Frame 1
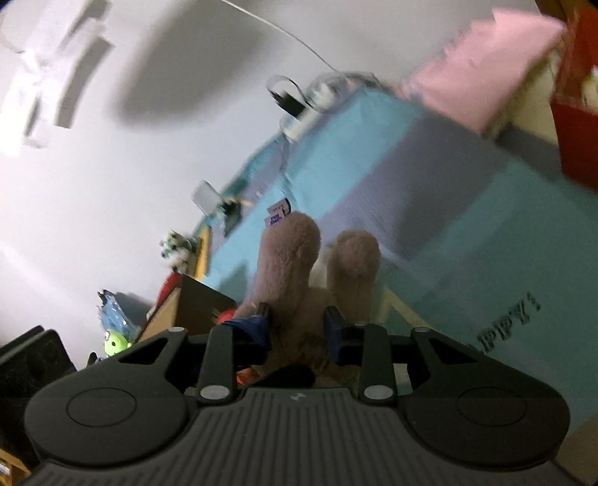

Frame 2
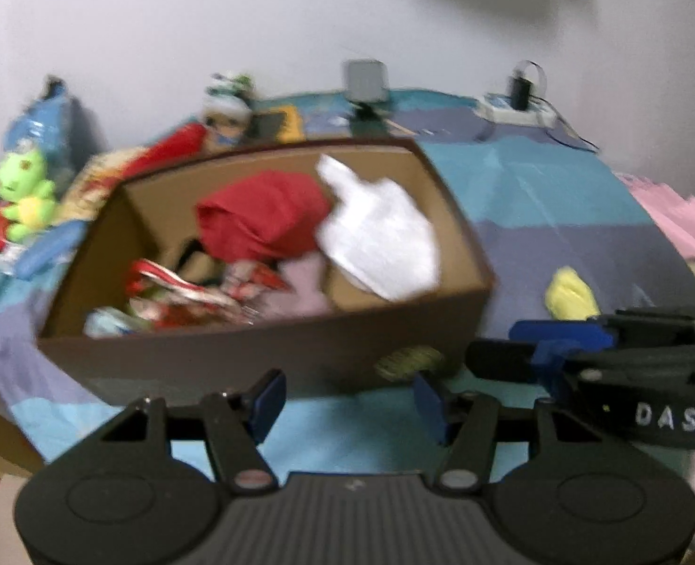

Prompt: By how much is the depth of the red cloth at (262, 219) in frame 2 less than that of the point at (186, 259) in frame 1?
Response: 552 millimeters

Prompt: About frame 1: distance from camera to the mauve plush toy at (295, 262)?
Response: 154 millimeters

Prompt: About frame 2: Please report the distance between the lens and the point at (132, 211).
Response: 320 millimeters

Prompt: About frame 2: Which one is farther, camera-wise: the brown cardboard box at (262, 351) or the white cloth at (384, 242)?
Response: the white cloth

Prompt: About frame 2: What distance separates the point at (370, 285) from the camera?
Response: 286 millimeters

